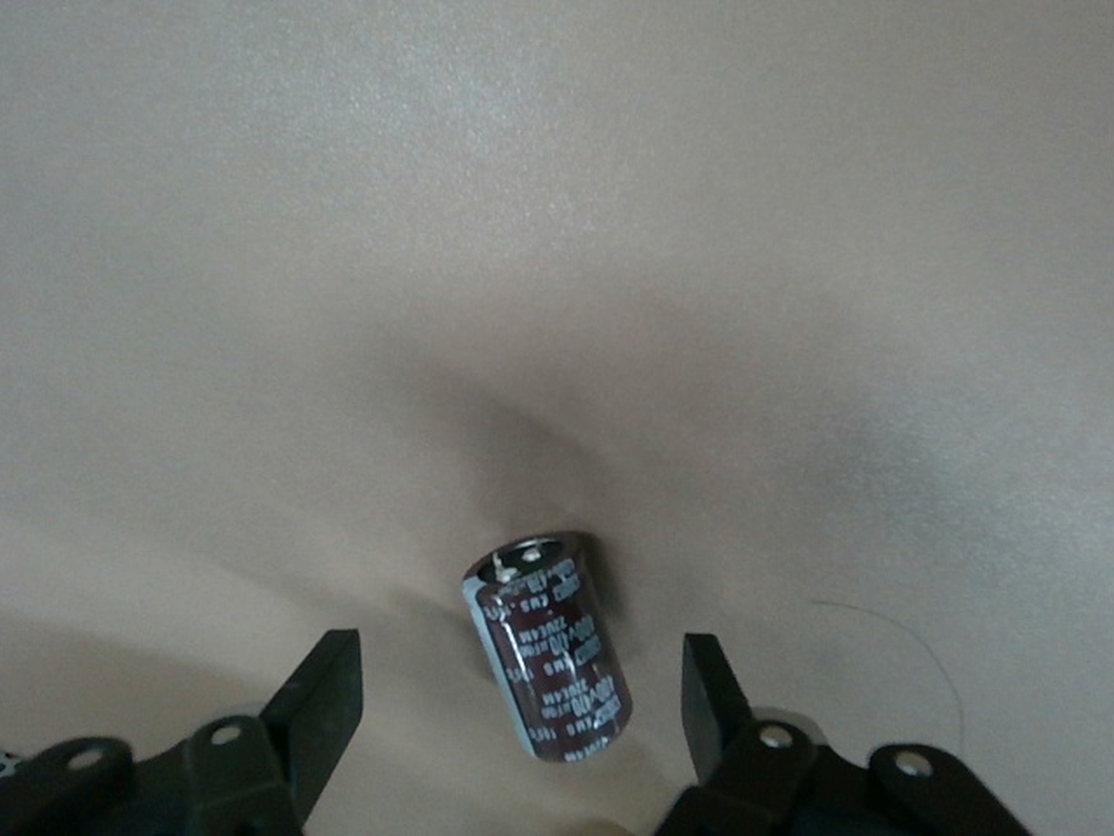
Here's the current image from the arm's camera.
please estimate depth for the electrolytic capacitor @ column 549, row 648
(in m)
0.152 m.

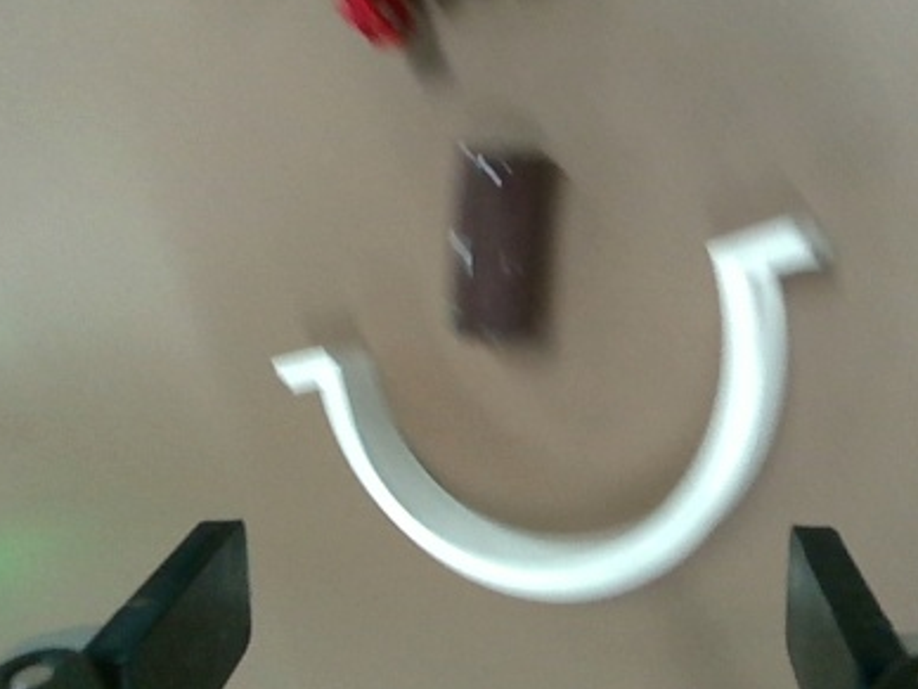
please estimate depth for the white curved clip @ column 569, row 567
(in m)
0.283 m.

